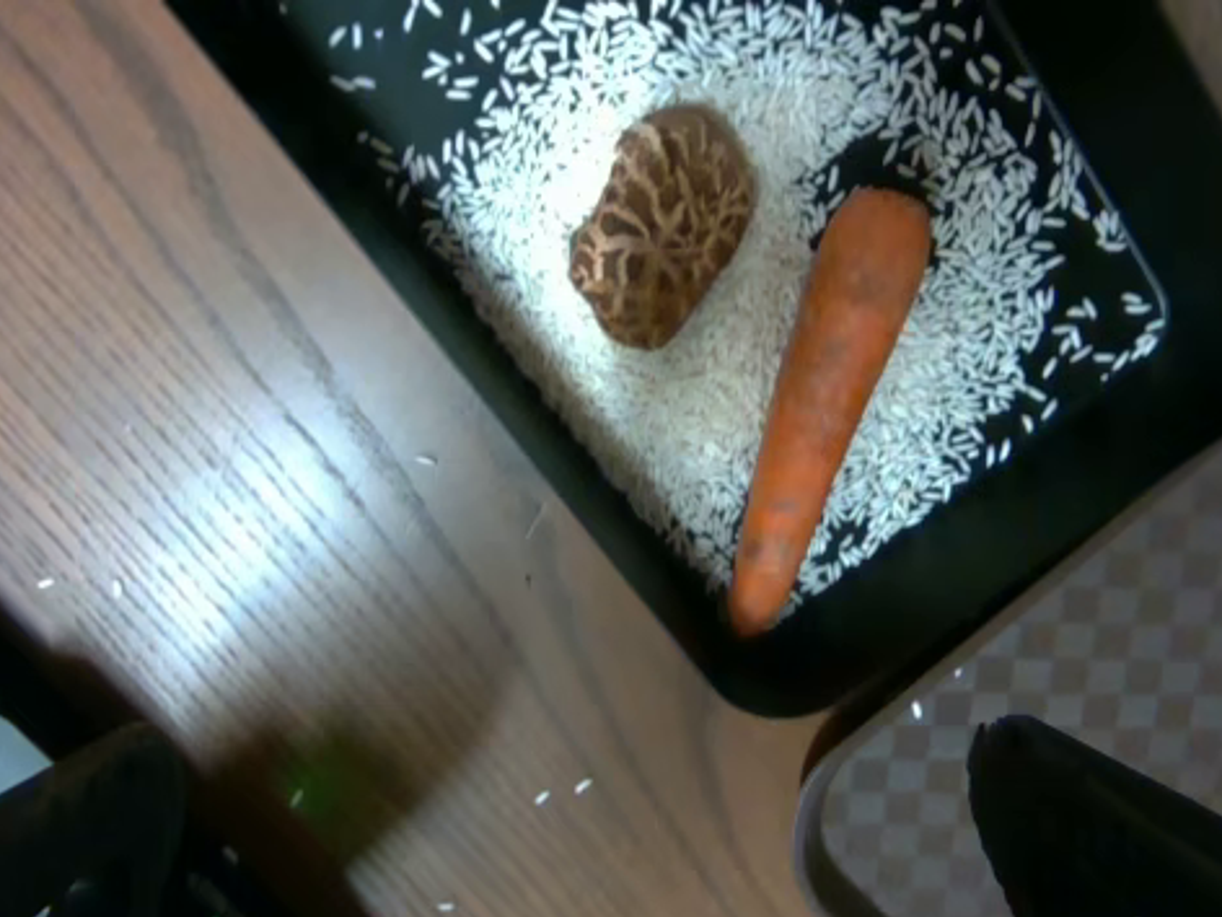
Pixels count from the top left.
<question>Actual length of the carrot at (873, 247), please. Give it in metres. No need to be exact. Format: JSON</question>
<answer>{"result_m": 0.14}</answer>
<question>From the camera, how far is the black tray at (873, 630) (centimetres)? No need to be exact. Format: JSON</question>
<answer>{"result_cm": 26}</answer>
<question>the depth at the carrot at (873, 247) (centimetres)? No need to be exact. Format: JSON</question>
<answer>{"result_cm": 22}</answer>
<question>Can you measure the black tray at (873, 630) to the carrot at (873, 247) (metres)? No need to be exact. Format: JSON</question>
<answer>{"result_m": 0.12}</answer>
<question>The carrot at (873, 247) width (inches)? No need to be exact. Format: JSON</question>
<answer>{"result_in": 1}</answer>
